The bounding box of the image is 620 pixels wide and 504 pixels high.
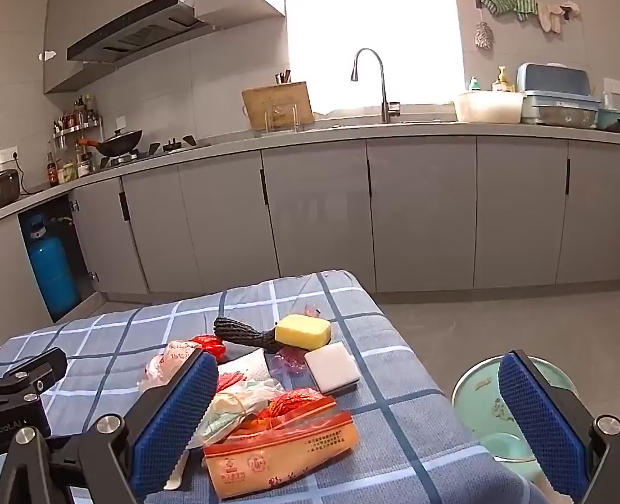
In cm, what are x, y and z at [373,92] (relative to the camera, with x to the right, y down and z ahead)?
(31.6, -84.6, 168.0)

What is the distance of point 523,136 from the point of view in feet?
3.582

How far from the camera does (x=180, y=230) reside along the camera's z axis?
1.599 m

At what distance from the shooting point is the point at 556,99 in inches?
43.94

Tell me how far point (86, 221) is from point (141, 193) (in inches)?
20.41

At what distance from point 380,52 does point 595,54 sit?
129.7 cm

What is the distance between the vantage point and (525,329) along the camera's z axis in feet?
3.805

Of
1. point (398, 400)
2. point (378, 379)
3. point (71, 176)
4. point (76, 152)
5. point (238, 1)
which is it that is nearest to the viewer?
point (398, 400)

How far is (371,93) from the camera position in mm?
1683

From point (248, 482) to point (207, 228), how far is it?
4.537 ft

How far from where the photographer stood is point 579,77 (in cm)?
116.9

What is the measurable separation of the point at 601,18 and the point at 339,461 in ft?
7.951

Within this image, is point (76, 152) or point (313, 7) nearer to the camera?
point (313, 7)

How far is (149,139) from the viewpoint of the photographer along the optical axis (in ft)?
6.785

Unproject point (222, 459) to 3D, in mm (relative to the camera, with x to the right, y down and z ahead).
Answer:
(-92, 200, 288)

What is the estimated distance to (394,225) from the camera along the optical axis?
135.4cm

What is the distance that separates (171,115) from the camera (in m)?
1.977

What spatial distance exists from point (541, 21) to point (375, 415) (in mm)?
2039

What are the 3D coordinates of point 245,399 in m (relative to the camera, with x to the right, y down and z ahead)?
(-0.073, 0.157, 0.347)

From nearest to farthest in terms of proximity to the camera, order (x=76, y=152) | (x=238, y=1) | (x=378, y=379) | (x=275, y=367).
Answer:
(x=378, y=379), (x=275, y=367), (x=238, y=1), (x=76, y=152)

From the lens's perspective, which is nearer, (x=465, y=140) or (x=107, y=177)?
(x=465, y=140)

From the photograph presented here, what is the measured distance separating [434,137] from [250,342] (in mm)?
1041

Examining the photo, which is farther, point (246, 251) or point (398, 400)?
point (246, 251)
